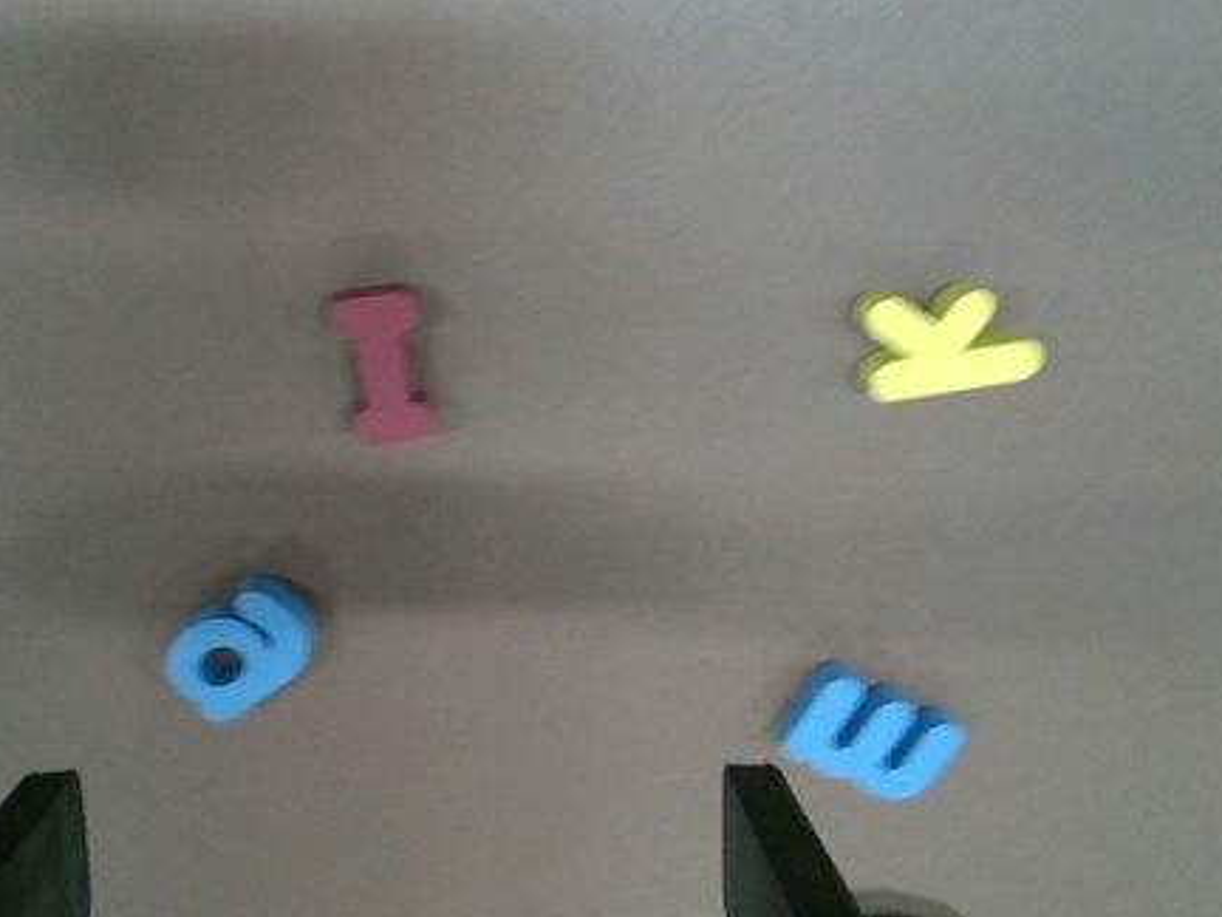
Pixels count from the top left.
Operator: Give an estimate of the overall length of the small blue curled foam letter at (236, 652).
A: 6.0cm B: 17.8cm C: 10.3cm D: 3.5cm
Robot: D
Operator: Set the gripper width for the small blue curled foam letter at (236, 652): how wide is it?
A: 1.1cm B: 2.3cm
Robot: B
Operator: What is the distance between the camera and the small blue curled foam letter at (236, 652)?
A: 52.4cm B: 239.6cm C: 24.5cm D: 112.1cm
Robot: C
